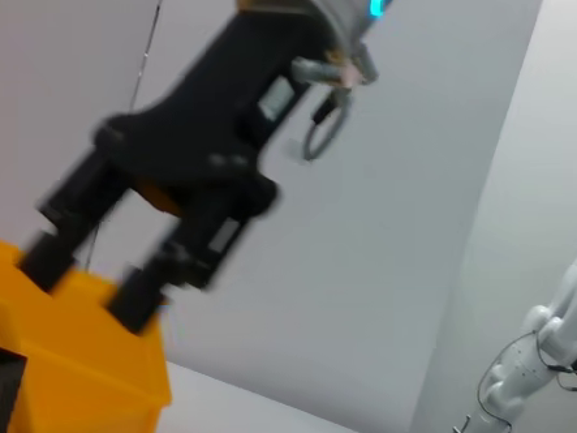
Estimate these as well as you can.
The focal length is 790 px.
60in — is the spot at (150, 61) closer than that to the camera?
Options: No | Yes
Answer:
Yes
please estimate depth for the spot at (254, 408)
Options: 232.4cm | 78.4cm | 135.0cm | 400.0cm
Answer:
78.4cm
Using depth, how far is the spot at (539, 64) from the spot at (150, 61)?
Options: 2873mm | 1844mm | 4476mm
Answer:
1844mm
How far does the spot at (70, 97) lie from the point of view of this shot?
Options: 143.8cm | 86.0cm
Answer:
86.0cm
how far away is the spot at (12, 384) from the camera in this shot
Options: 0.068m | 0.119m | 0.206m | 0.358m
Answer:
0.358m
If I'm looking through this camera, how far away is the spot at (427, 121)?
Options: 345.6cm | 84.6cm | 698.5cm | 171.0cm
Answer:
84.6cm
